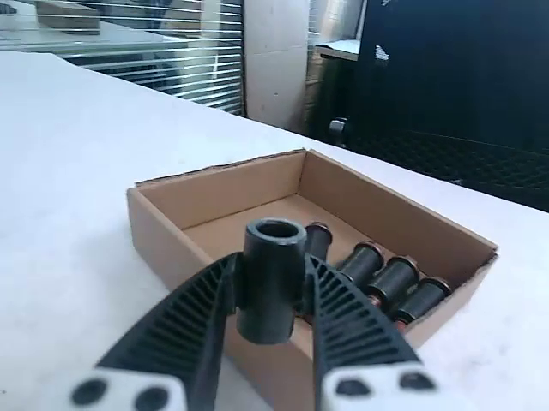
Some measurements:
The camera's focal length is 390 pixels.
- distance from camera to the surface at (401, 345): 3 in
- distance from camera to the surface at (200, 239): 10 in
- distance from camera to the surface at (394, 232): 11 in
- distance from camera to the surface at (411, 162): 28 in
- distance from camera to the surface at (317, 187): 12 in
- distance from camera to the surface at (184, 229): 10 in
